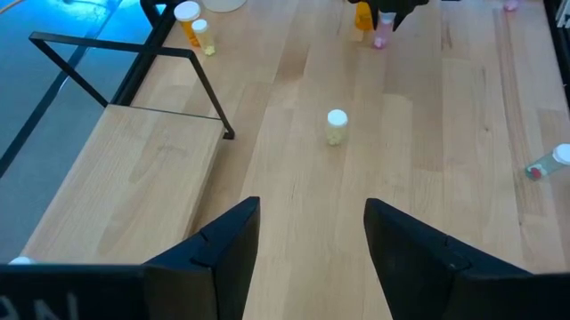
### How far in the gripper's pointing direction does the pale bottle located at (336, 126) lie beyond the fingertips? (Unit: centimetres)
28.9 cm from the fingertips.

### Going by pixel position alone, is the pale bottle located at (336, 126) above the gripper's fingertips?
Yes.

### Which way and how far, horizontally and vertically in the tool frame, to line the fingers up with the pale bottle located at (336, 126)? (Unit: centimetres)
In the gripper's own frame, pointing the fingers straight at the pale bottle located at (336, 126) calls for a shift of 5.5 cm right and 3.3 cm down.

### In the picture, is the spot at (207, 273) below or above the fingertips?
In the picture, the spot at (207, 273) is below the fingertips.

